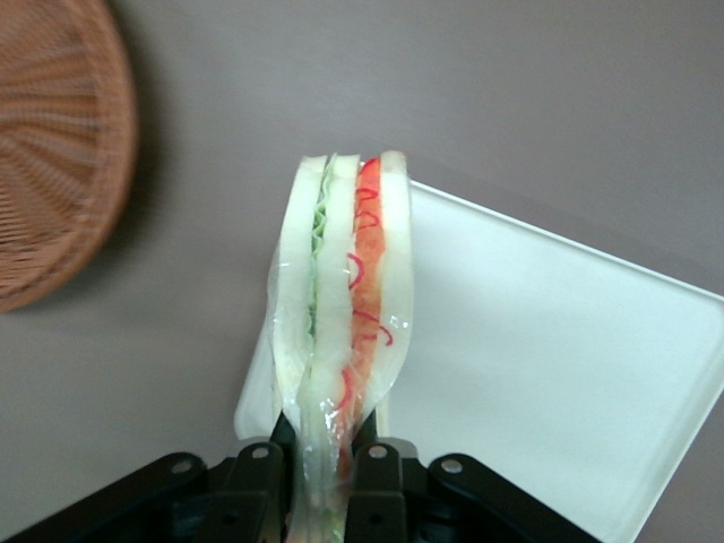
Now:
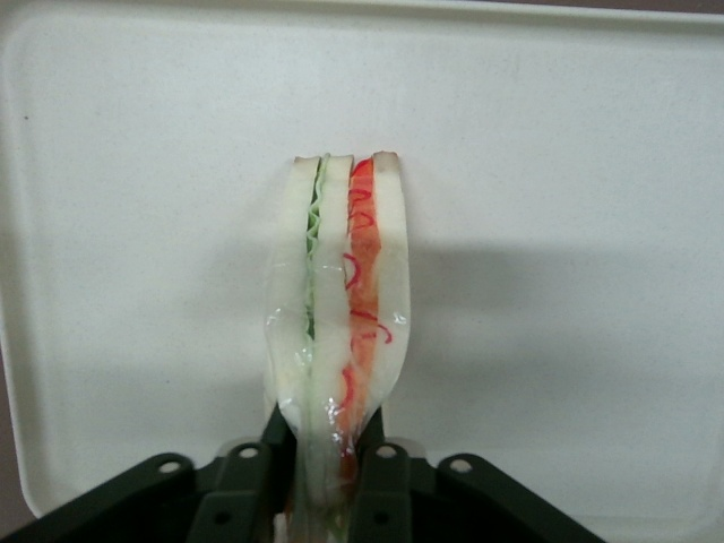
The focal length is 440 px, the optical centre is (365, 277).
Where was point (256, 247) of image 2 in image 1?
[418, 320]
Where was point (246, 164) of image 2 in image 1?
[430, 276]
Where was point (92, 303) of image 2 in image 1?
hidden
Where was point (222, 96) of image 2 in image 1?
[431, 239]
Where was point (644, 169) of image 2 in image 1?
[634, 341]
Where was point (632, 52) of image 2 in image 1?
[646, 283]
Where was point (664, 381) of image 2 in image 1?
[610, 456]
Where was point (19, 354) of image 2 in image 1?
[262, 337]
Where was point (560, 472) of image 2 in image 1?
[538, 490]
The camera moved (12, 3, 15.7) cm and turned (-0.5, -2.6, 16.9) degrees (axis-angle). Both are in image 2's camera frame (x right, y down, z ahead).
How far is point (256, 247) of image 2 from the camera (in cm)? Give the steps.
In image 1: (418, 320)
Lens distortion: small
With the camera's turn undone = (418, 320) rotated by (0.5, 2.6, -16.9) degrees = (448, 296)
Disparity in x = 448 - 256 = 192 px
Pixels from centre = 448 - 365 = 83 px
Depth = (focal length · move right - pixels from centre · move ahead) / disparity = (440 · 12 - 83 · 15.7) / 192 = (5280 - 1303.1) / 192 = 3976.9 / 192 = 20.7 cm
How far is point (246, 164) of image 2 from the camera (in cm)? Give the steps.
In image 1: (430, 276)
Lens distortion: small
With the camera's turn undone = (430, 276) rotated by (0.5, 2.6, -16.9) degrees = (447, 250)
Disparity in x = 447 - 246 = 201 px
Pixels from centre = 447 - 365 = 82 px
Depth = (focal length · move right - pixels from centre · move ahead) / disparity = (440 · 12 - 82 · 15.7) / 201 = (5280 - 1287.4) / 201 = 3992.6 / 201 = 19.9 cm
